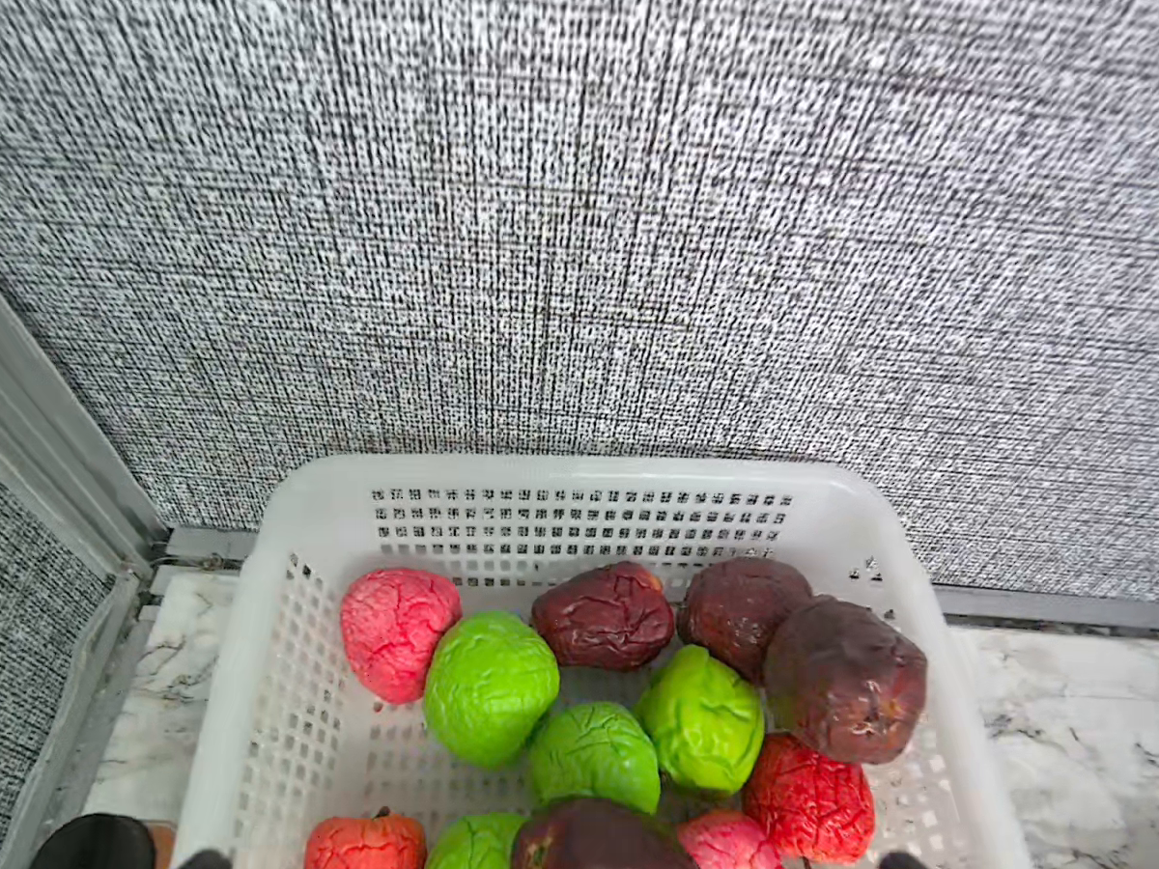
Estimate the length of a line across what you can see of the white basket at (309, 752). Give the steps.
True span ≈ 35.0 cm
Edge pixels: (193, 770), (993, 770)
Span in the image = 993 − 193 = 800 px
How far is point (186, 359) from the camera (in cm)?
35.9
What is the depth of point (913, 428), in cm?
37.9
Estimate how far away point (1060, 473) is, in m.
0.402
